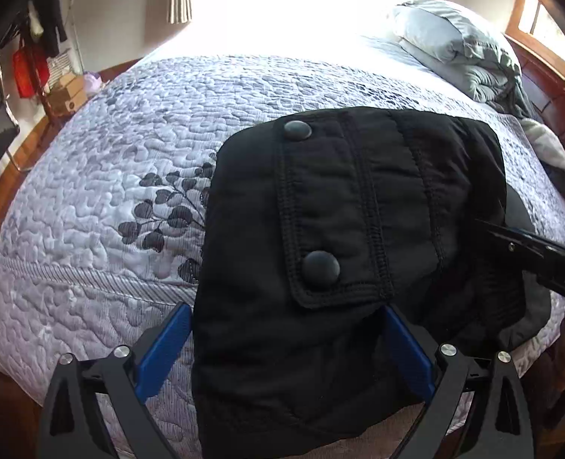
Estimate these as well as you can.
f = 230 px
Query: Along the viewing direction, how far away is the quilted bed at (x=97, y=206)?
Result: 181 millimeters
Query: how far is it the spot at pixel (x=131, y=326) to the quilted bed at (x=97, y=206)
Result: 130 millimeters
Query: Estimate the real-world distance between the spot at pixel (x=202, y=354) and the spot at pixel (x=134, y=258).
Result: 110 millimeters
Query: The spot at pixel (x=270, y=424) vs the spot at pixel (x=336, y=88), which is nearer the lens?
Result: the spot at pixel (x=270, y=424)
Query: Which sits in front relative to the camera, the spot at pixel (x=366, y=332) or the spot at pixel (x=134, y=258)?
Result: the spot at pixel (x=366, y=332)
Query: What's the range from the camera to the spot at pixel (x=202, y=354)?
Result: 103 millimeters
